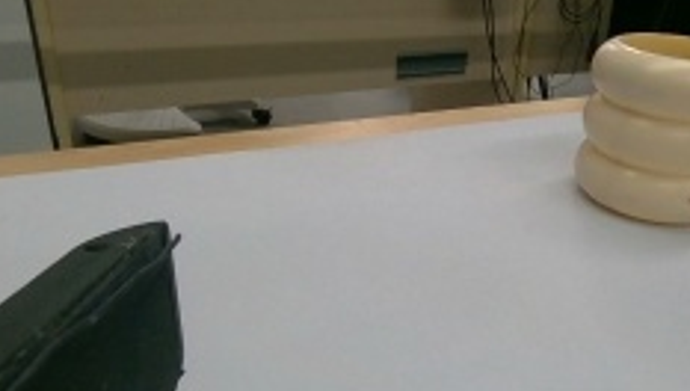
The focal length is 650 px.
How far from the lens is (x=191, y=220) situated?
37.4 cm

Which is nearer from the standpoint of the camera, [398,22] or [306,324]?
[306,324]

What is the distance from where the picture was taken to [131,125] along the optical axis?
1.90 metres

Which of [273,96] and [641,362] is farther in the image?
[273,96]

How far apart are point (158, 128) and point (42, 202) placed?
1621mm

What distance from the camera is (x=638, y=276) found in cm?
32.3

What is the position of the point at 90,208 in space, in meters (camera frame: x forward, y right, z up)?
(0.384, -0.145, -0.008)

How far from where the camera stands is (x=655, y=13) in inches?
57.92

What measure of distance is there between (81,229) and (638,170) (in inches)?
12.46

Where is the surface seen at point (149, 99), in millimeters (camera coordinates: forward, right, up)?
(1483, -430, 214)

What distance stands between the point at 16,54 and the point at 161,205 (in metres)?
1.11

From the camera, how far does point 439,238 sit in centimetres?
35.8

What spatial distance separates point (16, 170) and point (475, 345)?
14.36 inches

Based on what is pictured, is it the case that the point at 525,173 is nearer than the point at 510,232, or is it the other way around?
the point at 510,232

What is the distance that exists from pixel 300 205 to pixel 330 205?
18 millimetres

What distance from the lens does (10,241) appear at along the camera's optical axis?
0.35m

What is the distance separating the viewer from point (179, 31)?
1.44 m

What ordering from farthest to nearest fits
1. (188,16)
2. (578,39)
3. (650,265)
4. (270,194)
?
(578,39)
(188,16)
(270,194)
(650,265)

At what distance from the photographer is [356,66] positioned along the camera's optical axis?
5.322 ft

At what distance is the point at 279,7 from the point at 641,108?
1.24 meters

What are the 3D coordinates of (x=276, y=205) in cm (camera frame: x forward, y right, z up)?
(39.1, -4.0, -0.6)

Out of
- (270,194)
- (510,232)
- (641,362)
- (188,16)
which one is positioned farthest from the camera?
(188,16)

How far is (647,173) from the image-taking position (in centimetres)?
36.2
